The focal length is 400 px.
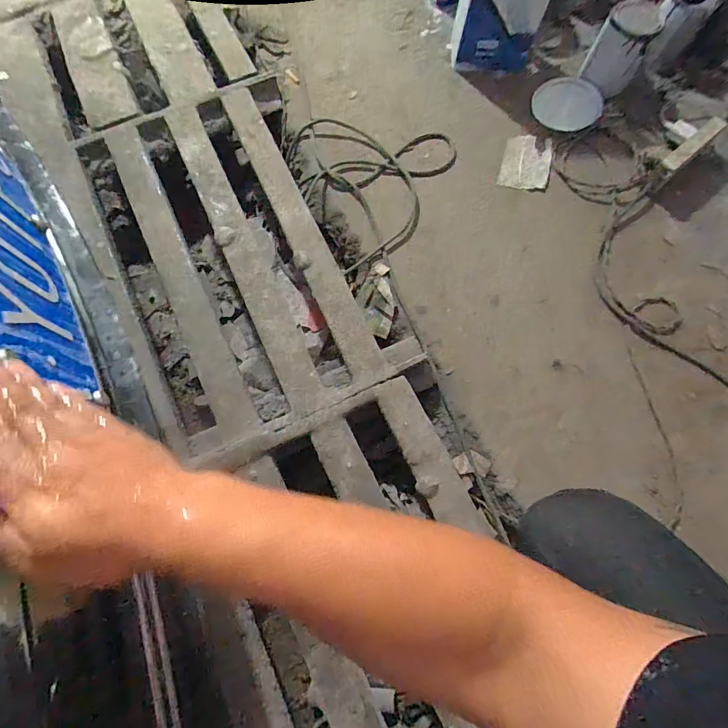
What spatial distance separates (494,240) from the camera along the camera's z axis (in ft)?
2.644

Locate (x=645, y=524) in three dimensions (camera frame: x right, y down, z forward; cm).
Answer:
(24.8, 14.1, 36.1)

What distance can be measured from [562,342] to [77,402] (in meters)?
0.750

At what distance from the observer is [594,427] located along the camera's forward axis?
2.317 ft

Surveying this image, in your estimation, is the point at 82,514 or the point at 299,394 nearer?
the point at 82,514

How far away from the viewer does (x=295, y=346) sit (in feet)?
2.368

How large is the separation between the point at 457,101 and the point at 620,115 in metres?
0.386

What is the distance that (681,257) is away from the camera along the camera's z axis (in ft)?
2.698

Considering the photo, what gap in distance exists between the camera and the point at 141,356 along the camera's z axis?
0.695m

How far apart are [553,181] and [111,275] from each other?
89.9 cm

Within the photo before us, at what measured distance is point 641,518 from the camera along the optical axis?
1.191 feet

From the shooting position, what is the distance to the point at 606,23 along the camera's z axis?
83.9 cm

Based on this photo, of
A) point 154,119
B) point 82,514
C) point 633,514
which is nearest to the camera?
point 82,514

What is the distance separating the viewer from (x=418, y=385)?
76.7 centimetres

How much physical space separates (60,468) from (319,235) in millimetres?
639

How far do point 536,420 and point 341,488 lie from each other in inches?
13.98

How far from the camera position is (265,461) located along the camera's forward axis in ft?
2.174

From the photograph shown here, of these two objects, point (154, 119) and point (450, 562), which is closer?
point (450, 562)

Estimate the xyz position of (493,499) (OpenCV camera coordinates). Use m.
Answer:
(0.219, 0.230, 0.690)

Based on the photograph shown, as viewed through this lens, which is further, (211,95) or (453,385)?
(211,95)

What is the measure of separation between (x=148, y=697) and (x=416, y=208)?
0.832m

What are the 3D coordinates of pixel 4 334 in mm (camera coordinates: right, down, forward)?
(-268, -22, 294)

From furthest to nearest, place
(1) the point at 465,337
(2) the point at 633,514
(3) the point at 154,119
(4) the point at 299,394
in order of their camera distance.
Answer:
1. (3) the point at 154,119
2. (1) the point at 465,337
3. (4) the point at 299,394
4. (2) the point at 633,514
